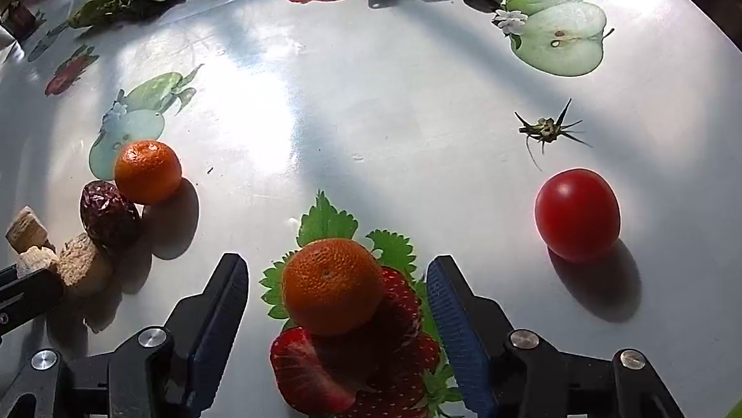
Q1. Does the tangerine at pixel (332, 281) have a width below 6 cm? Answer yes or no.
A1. Yes.

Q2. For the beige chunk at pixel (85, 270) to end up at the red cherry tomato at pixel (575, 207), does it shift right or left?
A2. right

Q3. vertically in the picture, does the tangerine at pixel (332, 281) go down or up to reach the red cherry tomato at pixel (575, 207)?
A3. up

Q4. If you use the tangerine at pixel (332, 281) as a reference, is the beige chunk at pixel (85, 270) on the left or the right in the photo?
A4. left

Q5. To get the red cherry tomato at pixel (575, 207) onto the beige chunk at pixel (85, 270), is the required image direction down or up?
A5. down

